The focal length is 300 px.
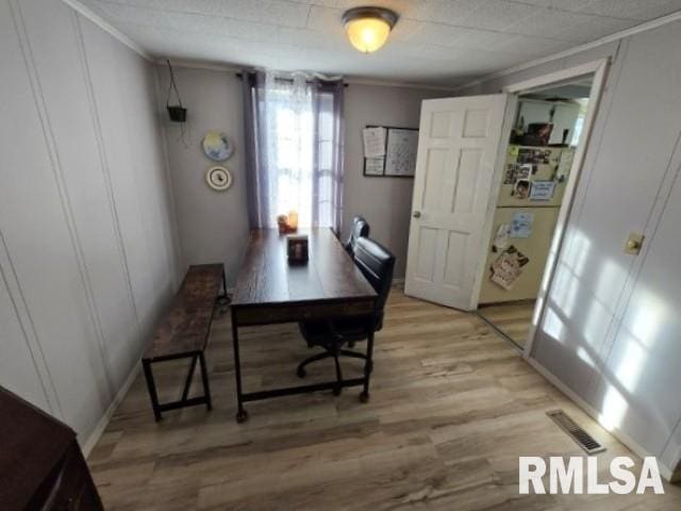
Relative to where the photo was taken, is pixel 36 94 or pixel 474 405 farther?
pixel 474 405

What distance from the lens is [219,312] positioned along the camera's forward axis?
2.85 meters

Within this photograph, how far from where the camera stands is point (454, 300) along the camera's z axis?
9.96ft

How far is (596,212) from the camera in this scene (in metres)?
1.80

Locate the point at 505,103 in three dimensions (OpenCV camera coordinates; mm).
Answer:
(1342, -1230, 2420)

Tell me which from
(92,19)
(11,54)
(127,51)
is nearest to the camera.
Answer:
(11,54)

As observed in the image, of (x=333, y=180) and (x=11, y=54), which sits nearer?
(x=11, y=54)

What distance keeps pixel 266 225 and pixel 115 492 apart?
218 centimetres

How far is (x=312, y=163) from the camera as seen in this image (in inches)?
117

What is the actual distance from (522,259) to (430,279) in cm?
96

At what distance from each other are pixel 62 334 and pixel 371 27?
6.82 feet

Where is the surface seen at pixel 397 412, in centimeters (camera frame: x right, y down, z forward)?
(35, 96, 183)

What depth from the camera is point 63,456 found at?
756 mm

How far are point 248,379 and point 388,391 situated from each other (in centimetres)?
96

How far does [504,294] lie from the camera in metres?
3.17

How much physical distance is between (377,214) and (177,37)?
227 cm

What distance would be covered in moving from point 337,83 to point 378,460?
2.96 meters

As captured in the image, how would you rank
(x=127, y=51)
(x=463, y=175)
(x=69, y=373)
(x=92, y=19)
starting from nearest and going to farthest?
(x=69, y=373) → (x=92, y=19) → (x=127, y=51) → (x=463, y=175)

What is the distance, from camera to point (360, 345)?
2.46 metres

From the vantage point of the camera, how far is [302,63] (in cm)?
247

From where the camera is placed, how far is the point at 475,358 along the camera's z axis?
233 centimetres

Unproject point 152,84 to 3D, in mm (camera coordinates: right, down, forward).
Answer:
(-1577, -1434, 2504)

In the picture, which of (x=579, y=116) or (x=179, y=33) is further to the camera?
(x=579, y=116)
